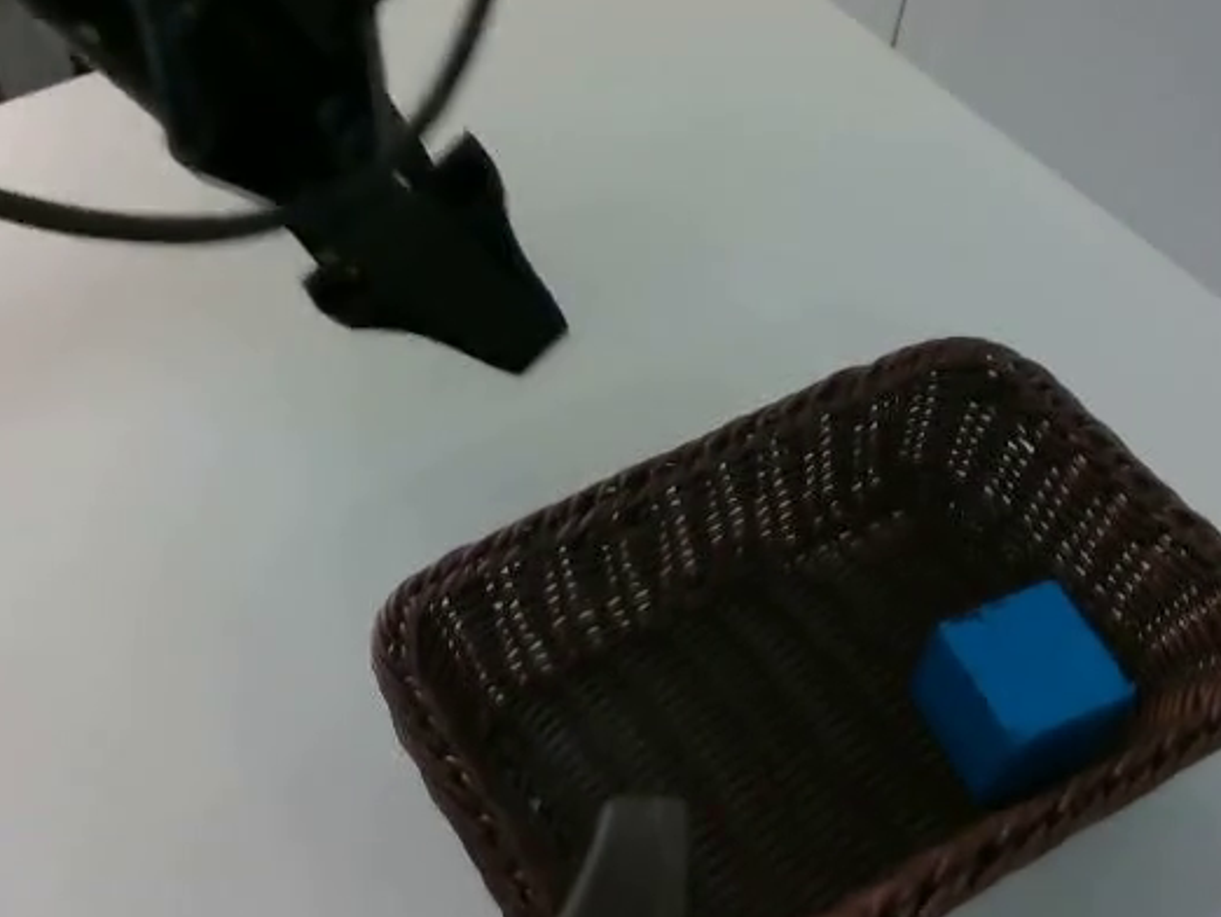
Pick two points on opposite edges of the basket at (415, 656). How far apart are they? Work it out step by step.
True span ~ 19.3 cm
Opposite edges: (688, 443), (977, 895)
Apparent span = sqrt((977 - 688)**2 + (895 - 443)**2) = 536 px
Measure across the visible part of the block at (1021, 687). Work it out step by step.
True span ~ 6.8 cm
Opposite edges: (939, 735), (1104, 641)
Apparent span = sqrt((1104 - 939)**2 + (735 - 641)**2) = 190 px
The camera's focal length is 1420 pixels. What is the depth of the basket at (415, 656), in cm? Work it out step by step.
Depth = focal length * true span / apparent span = 1420 * 19.3 / 536 = 51.1 cm
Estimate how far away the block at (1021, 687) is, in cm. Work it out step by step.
Depth = focal length * true span / apparent span = 1420 * 6.8 / 190 = 50.8 cm
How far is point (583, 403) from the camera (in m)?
0.650
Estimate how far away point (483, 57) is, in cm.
80.2
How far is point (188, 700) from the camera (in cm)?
54.8
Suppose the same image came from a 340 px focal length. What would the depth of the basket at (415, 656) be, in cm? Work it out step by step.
Depth = focal length * true span / apparent span = 340 * 19.3 / 536 = 12.2 cm
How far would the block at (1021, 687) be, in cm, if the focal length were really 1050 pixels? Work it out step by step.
Depth = focal length * true span / apparent span = 1050 * 6.8 / 190 = 37.6 cm
